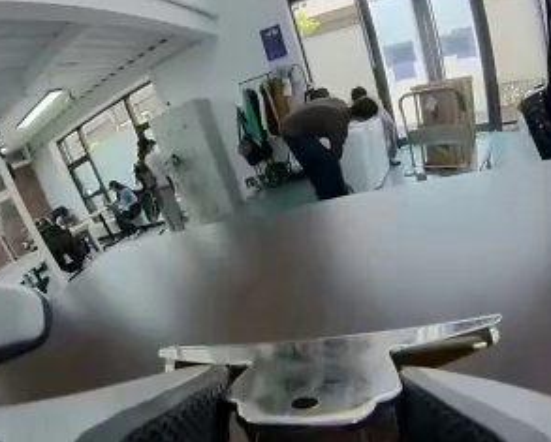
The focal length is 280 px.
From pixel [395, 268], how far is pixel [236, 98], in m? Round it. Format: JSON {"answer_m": 4.2}
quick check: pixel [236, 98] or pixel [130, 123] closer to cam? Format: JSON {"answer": "pixel [236, 98]"}
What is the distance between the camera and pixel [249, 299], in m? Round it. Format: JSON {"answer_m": 0.4}
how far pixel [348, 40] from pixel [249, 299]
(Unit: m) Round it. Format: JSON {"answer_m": 4.2}
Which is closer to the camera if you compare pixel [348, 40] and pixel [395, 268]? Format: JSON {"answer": "pixel [395, 268]"}
